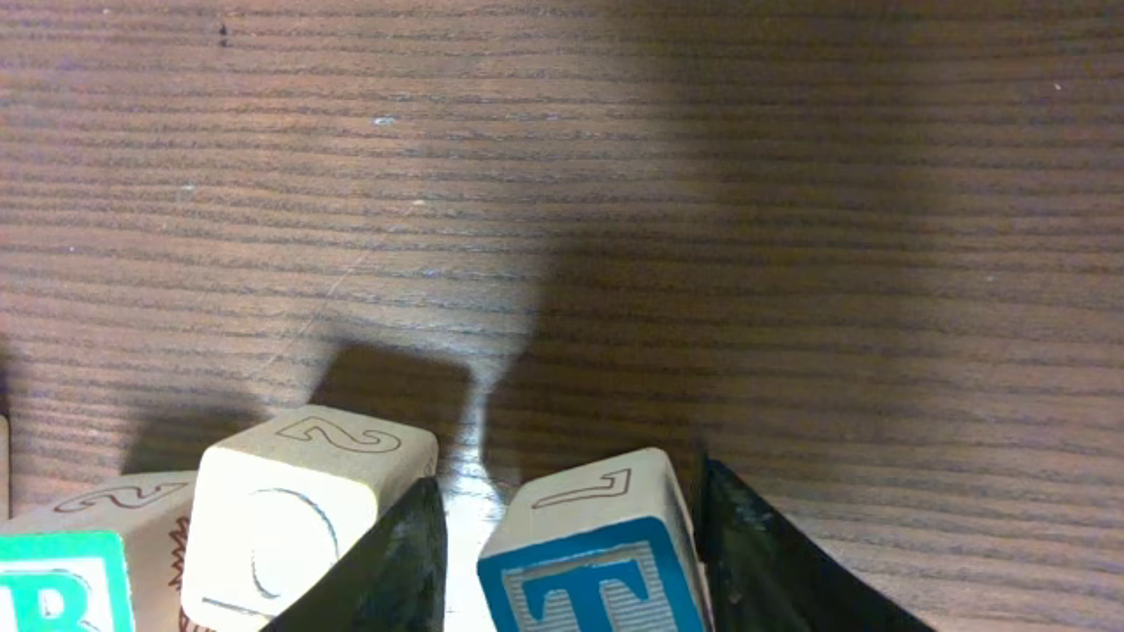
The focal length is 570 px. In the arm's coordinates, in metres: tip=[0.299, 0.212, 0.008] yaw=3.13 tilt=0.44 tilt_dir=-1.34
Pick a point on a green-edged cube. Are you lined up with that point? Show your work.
Green-edged cube: at (51, 599)
Going straight down, the gripper lands at: (555, 522)
Gap right in the image ≈ -0.082 m
Gap up in the image ≈ -0.012 m
Image right, in the arm's axes = (cos(yaw), sin(yaw)) = (cos(3.13), sin(3.13)) = (-1.000, 0.012)
Image up, in the arm's axes = (-sin(yaw), cos(yaw)) = (-0.012, -1.000)
Move = gap right × image right + gap up × image up = -0.082 × (-1.000, 0.012) + (-0.012) × (-0.012, -1.000) = (0.082, 0.011) m
Target = tip + move = (0.299, 0.212) + (0.082, 0.011) = (0.381, 0.223) m
Length of the move = √(0.082² + 0.011²) = 0.083 m
Lined up (within 0.02 m)? 0.083 ≥ 0.02, so no
